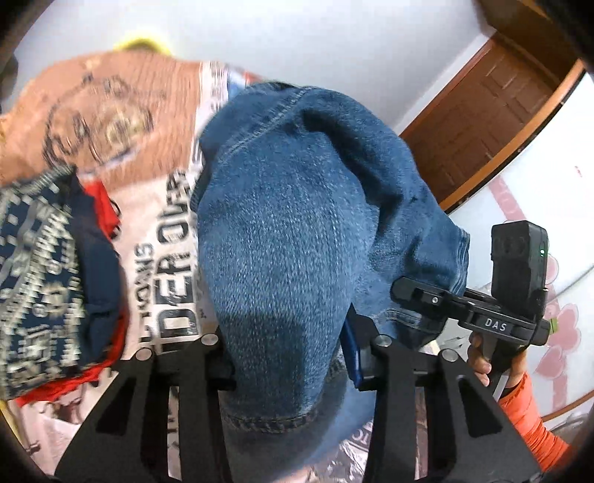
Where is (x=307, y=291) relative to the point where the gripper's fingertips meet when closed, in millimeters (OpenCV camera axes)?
(4, -17, -55)

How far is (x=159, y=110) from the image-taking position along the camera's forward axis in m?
0.330

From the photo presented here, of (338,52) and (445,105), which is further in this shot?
(445,105)

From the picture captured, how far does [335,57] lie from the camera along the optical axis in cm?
105.0

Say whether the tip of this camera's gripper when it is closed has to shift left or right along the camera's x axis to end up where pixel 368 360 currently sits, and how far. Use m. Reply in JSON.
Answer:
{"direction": "right", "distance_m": 0.026}

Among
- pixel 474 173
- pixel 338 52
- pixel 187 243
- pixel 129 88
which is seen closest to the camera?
pixel 187 243

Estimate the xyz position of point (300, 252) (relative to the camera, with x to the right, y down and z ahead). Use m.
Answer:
(0.001, 0.004, 0.077)

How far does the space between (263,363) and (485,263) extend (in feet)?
4.028

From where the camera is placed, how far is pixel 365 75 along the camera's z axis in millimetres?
1226

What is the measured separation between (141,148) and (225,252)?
35.6 cm

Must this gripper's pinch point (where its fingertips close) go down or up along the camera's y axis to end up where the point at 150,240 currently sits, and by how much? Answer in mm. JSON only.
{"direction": "up", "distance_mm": 33}

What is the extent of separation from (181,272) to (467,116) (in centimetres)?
203.3

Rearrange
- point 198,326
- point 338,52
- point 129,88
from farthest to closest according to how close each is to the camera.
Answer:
point 338,52, point 129,88, point 198,326

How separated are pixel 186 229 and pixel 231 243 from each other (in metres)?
0.208

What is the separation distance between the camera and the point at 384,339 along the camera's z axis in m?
0.079

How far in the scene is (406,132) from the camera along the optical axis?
5.647 ft

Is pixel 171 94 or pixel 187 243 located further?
pixel 171 94

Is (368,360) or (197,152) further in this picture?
(197,152)

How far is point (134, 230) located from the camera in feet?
0.799

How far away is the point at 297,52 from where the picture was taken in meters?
0.967

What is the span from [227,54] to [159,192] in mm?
1075

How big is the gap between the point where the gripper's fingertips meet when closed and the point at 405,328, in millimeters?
106

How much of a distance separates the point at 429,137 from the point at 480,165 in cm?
50.7

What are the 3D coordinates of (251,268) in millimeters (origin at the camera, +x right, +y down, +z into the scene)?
(-15, 10, 76)

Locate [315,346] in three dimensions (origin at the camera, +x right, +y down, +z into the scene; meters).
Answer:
(0.007, 0.039, 0.078)

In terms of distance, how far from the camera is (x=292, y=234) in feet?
0.253

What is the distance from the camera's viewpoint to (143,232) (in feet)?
0.795
